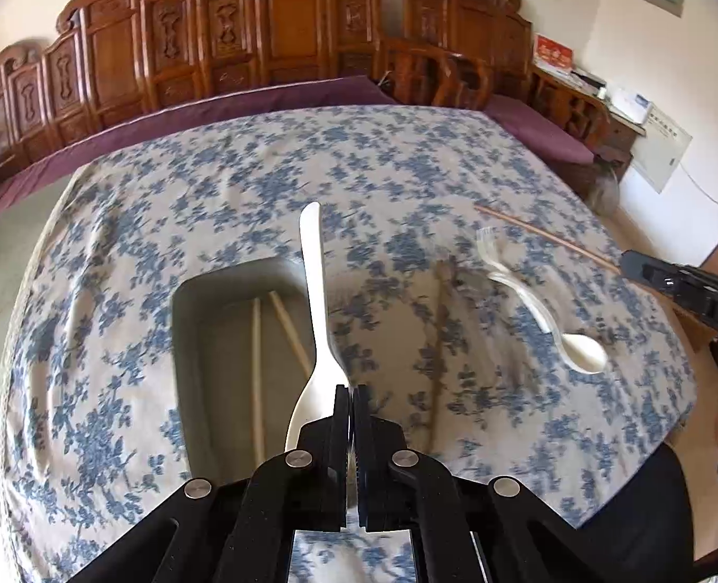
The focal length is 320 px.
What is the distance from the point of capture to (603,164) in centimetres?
124.6

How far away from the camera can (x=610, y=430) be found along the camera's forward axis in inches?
9.86

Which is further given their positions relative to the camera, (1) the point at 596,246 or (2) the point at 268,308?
(1) the point at 596,246

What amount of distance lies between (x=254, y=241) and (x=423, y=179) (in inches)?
10.62

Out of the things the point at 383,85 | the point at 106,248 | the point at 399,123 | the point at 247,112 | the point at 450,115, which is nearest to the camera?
the point at 106,248

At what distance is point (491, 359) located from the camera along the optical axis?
295 mm

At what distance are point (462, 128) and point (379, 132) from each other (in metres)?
0.212

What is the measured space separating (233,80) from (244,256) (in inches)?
41.63

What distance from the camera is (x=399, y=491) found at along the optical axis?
0.071 m

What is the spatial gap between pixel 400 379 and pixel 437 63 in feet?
3.029

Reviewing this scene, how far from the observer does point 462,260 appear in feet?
1.220

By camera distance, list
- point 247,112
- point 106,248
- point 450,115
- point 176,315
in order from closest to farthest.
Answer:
point 176,315
point 106,248
point 450,115
point 247,112

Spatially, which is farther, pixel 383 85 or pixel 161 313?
pixel 383 85

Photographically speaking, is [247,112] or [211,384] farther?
[247,112]

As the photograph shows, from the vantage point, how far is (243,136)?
52.4 cm

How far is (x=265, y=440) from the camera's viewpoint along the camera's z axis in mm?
231

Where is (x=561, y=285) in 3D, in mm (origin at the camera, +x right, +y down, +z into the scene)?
(267, -13, 369)

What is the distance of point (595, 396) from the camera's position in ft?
0.905

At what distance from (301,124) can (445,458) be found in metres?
0.596

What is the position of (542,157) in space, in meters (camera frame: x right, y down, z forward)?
(0.630, -0.473, 0.921)

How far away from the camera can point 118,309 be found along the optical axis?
11.34 inches

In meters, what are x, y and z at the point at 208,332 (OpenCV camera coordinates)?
(-0.142, 0.037, 0.282)

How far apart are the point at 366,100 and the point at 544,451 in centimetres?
105.8
